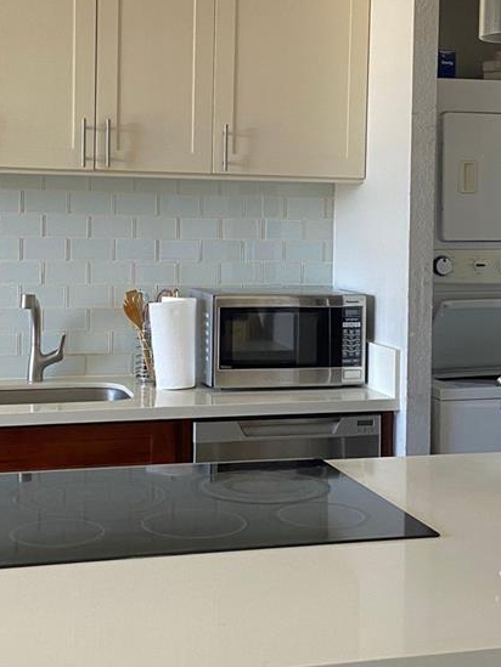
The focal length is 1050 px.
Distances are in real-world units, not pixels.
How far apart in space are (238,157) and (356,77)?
18.3 inches

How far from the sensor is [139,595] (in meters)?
1.38

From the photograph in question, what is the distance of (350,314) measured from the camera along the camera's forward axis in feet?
10.7

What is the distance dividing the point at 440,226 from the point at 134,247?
1.02 meters

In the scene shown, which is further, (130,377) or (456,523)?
(130,377)

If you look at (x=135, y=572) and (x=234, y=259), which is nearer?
(x=135, y=572)

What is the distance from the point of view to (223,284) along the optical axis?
3.56 meters

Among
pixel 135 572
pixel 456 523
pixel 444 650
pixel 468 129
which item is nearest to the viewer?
pixel 444 650

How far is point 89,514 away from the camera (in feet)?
5.69

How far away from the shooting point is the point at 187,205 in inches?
138

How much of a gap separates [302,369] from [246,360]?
0.18 meters

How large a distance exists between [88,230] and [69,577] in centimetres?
211

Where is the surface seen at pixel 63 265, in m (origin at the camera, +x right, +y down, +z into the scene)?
(-0.61, -0.22, 3.41)

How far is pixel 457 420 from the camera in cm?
314

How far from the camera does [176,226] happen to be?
138 inches

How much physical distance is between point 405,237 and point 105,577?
5.96 feet

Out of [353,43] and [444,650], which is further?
[353,43]

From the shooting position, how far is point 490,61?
3.44 metres

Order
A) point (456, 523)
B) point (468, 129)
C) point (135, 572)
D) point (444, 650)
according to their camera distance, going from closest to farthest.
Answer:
point (444, 650)
point (135, 572)
point (456, 523)
point (468, 129)

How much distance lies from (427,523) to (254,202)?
201 centimetres

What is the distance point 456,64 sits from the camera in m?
3.62

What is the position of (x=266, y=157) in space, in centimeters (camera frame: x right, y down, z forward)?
(5, -55, 323)

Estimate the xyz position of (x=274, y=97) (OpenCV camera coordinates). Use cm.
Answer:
(7, -73, 321)
